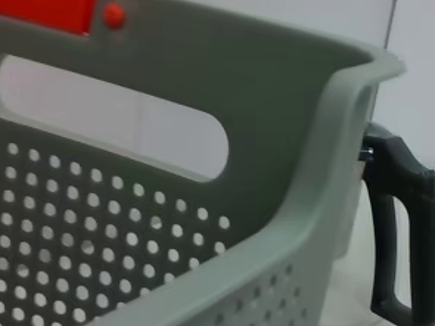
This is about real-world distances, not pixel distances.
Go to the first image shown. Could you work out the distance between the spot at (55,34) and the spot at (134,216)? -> 7.6 centimetres
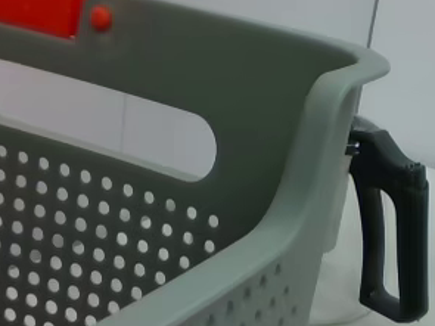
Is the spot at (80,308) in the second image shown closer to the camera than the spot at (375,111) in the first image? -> yes
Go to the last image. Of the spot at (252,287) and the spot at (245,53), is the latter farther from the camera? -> yes
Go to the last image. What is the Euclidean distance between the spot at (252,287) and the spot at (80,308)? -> 16.6 centimetres
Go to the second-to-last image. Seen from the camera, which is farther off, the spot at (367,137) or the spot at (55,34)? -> the spot at (367,137)
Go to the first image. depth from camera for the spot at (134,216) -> 35.9 centimetres
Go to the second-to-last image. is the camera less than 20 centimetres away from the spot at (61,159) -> no
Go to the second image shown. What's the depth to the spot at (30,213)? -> 38.2 centimetres
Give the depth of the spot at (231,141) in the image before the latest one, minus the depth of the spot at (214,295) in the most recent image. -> 13.9 centimetres
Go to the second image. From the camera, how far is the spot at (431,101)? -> 88.2 centimetres
